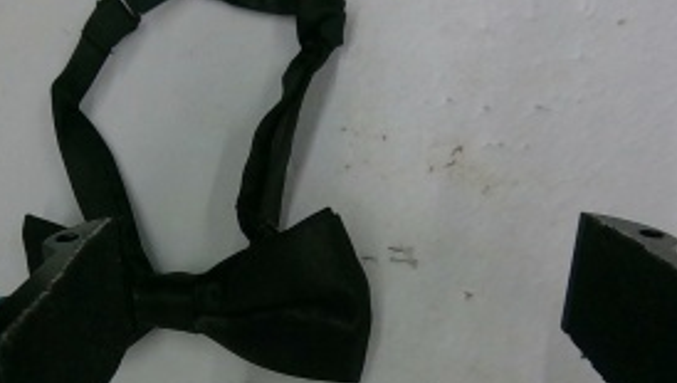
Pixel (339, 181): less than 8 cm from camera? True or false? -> false
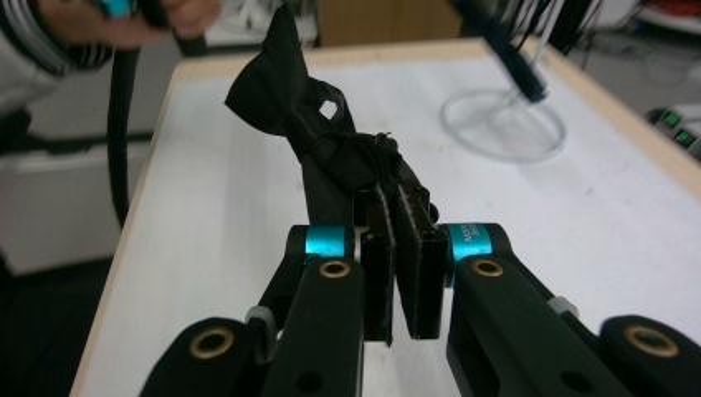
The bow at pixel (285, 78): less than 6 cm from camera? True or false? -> false
